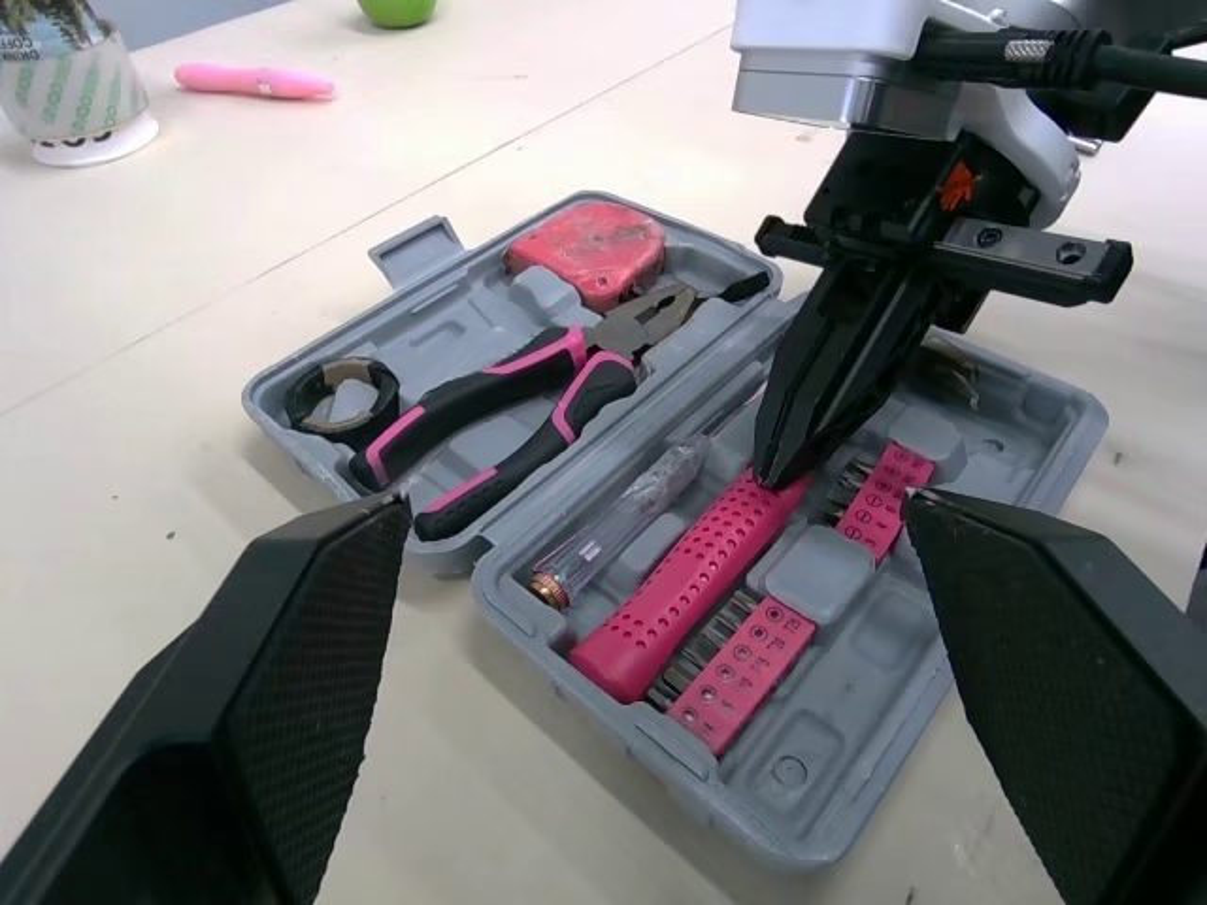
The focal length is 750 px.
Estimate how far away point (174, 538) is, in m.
0.26
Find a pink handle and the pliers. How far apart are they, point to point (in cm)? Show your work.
Pink handle: at (623, 655), depth ≈ 19.2 cm
Pliers: at (596, 359), depth ≈ 27.6 cm
Difference in the image plane ≈ 8.7 cm
Depth difference = 27.6 - 19.2 = 8.4 cm
Distance = sqrt(difference in the image plane^2 + depth difference^2) = sqrt(8.7^2 + 8.4^2) = 12.1 cm
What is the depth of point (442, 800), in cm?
18.9
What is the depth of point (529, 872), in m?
0.17
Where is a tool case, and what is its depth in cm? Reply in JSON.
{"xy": [794, 792], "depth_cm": 17.7}
